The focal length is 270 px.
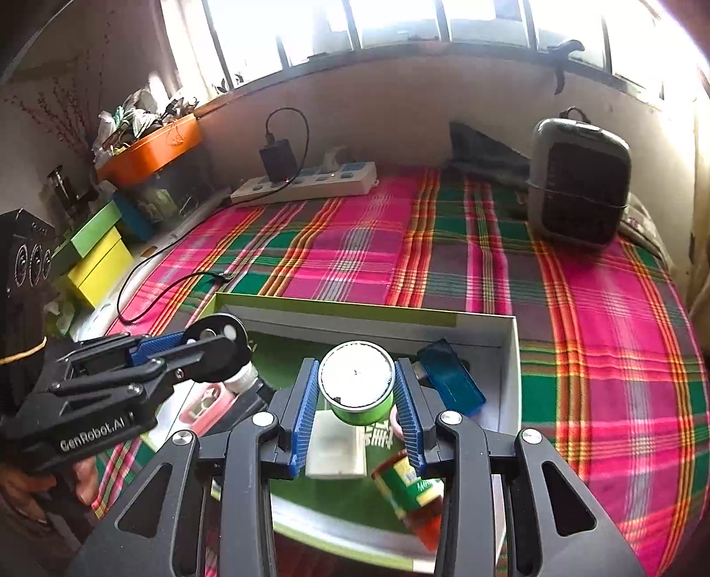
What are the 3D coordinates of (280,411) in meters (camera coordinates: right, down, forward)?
(-0.025, 0.041, 0.082)

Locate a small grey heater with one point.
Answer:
(577, 181)

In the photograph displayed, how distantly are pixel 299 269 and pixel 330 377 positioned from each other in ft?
0.606

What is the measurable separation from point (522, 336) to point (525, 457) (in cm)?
14.7

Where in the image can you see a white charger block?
(335, 439)

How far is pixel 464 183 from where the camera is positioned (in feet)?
1.187

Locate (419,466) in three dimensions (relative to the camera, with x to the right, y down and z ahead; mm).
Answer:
(18, 50, 64)

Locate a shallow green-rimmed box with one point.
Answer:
[337,307]

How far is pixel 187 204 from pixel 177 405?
0.495 m

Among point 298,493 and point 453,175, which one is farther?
point 453,175

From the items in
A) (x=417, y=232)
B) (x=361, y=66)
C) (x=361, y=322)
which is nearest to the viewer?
(x=361, y=322)

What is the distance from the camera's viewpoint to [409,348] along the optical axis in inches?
7.35

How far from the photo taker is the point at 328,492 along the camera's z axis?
0.128 m

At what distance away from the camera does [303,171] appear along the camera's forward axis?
0.441m

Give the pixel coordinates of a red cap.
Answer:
[427,532]

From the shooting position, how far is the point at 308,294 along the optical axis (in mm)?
253

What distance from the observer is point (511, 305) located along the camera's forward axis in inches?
7.84

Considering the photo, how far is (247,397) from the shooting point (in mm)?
173

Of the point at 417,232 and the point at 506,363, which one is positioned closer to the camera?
the point at 506,363

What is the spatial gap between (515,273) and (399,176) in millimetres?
261

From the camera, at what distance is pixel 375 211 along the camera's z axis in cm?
33.7
